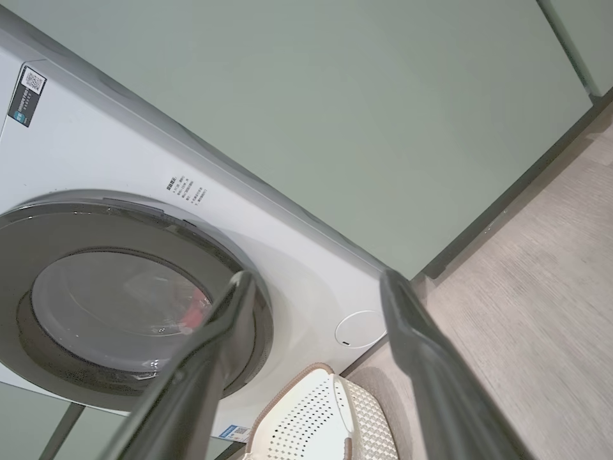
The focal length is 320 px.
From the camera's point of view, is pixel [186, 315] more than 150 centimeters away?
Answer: No
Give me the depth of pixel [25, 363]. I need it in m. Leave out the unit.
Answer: 0.55
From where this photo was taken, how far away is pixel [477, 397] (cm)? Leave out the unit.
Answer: 6
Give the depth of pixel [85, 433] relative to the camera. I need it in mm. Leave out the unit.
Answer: 744
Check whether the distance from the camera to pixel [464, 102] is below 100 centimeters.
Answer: Yes
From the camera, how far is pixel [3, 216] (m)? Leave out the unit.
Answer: 0.41
